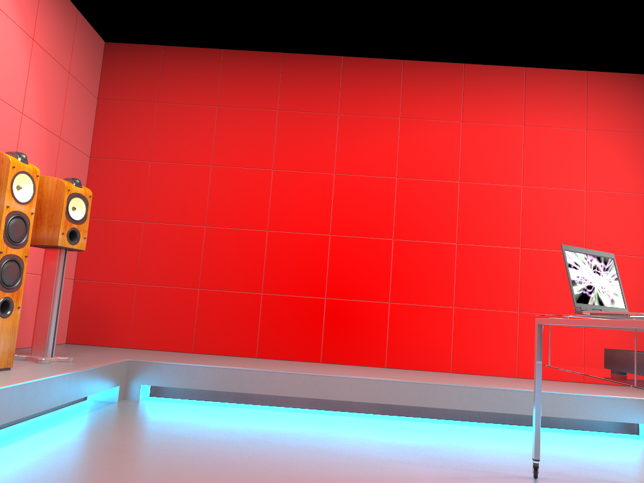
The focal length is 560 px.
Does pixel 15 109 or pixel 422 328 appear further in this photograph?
pixel 422 328

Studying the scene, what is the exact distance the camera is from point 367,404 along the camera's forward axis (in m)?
3.67

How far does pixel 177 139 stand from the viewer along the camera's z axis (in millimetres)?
4551

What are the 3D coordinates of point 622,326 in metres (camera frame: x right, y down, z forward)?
(0.93, 0.26, 1.73)

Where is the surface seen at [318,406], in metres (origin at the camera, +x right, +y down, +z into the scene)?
(-0.02, 1.09, 3.67)

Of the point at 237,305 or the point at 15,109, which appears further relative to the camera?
the point at 237,305

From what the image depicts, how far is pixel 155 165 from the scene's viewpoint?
14.9ft

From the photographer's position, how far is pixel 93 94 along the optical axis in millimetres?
4529

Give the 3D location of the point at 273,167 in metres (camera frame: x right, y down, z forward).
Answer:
(-0.39, -0.60, 4.51)

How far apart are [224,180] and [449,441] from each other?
8.63ft

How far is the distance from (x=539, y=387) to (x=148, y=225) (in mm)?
3195

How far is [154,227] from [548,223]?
313 centimetres

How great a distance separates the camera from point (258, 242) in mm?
4428

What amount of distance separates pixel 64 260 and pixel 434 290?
2.64 meters

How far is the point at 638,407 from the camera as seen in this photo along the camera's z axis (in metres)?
3.44

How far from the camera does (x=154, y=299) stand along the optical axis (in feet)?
14.4

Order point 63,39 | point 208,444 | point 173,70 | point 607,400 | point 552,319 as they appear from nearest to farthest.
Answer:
point 552,319, point 208,444, point 607,400, point 63,39, point 173,70

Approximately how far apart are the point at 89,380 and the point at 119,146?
7.29ft

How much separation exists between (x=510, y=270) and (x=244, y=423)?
2427mm

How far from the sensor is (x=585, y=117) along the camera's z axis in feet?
14.8

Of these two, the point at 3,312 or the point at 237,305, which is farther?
the point at 237,305

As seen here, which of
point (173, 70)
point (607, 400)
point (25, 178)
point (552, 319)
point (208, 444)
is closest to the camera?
point (552, 319)

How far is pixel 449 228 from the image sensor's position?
4412 millimetres
